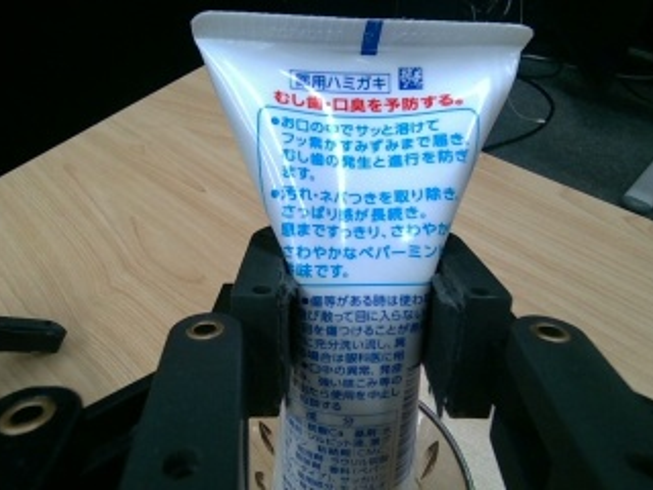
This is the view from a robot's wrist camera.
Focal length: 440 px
the white tube near <360, 205> camera range (meters): 0.084
distance camera to pixel <635, 305> (meters): 0.272
pixel <596, 113> range from camera (meters): 1.448
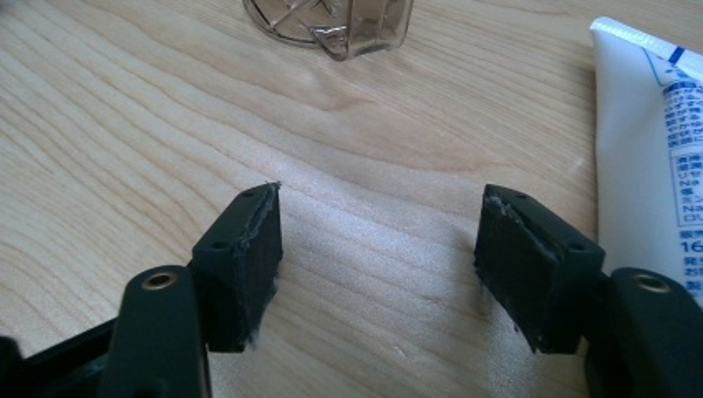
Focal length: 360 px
pixel <645, 121> camera range (meters): 0.101
distance camera to the tube near <650, 141> (meters): 0.096
pixel <199, 72> range from camera (meters): 0.143
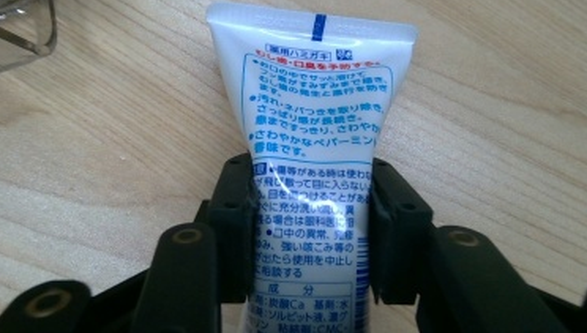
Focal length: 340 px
the white toothpaste tube near <310, 131> camera range (meters): 0.086
distance camera to pixel <314, 117> (meters): 0.087
pixel <584, 218> range from camera (meters): 0.128
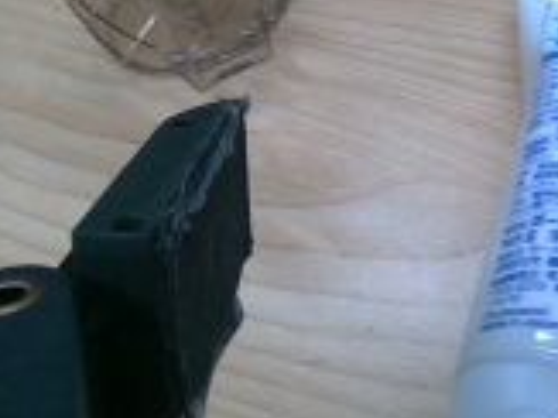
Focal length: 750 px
pixel <522, 162> camera range (meters): 0.152
distance camera to pixel <477, 231> (meters): 0.180
pixel <412, 97> range from camera (meters): 0.210
